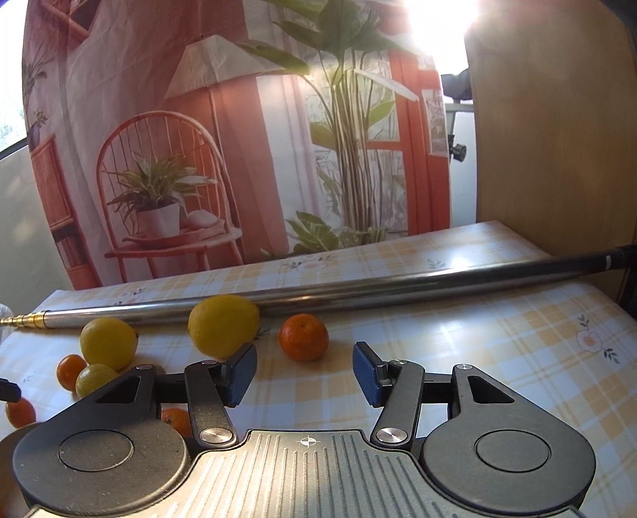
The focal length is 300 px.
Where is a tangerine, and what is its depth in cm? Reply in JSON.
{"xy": [303, 338], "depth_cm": 22.3}
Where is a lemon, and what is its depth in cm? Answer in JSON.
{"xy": [222, 322], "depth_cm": 23.1}
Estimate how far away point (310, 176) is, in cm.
62.4
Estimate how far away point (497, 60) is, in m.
0.29
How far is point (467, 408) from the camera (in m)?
0.06
